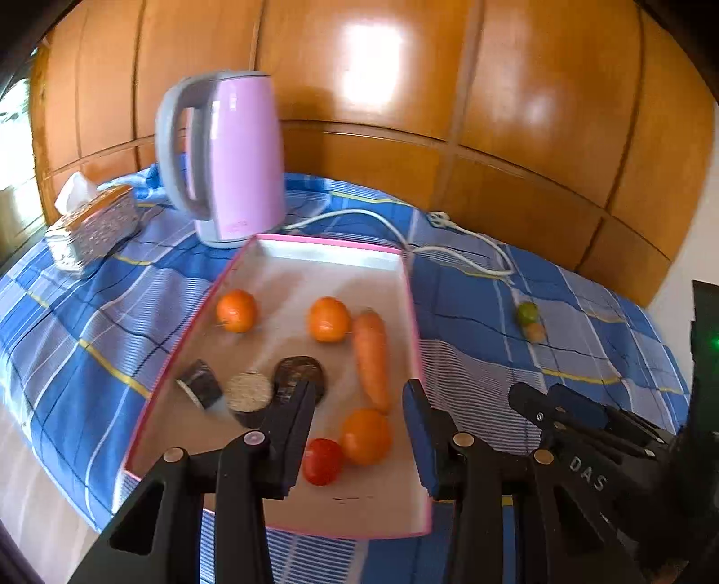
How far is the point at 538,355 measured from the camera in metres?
0.27

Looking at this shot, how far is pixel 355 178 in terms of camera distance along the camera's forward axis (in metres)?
0.47

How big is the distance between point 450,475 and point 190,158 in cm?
36.8

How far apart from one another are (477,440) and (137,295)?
0.36 metres

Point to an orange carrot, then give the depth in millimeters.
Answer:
[371, 360], 206 millimeters

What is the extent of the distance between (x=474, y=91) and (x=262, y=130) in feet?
1.16

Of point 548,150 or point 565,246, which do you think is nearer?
point 548,150

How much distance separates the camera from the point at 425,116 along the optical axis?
0.38m

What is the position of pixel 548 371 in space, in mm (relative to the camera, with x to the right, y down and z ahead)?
(221, 68, 256)

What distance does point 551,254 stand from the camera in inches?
18.96

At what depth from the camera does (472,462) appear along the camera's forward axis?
0.06 meters

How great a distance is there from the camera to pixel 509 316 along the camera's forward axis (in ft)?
1.03

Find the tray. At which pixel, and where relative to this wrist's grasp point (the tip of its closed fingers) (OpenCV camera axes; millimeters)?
[395, 314], offset (40, -33, 145)

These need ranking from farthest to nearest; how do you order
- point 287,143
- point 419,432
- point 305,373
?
point 287,143 → point 305,373 → point 419,432

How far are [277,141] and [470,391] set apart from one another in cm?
36.6

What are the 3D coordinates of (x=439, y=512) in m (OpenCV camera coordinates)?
(0.055, 0.133, 0.142)

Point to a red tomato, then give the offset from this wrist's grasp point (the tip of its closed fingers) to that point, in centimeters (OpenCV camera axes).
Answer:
[321,460], offset (-2.0, 5.1, 1.3)

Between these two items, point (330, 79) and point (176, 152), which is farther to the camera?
point (330, 79)

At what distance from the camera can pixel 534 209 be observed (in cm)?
43.4

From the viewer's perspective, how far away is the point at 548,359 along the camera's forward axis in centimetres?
27.0
